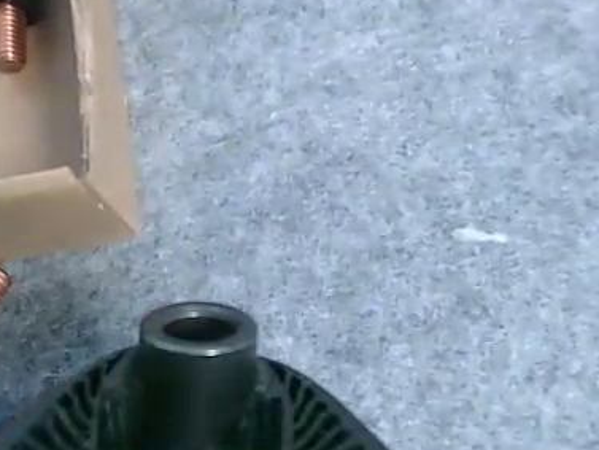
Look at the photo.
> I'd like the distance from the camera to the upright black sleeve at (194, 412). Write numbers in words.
Four inches.
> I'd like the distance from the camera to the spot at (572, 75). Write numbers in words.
Eight inches.
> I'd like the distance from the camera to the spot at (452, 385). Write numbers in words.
Seven inches.
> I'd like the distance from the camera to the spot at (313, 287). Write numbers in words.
Seven inches.
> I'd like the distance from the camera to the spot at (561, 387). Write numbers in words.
Seven inches.
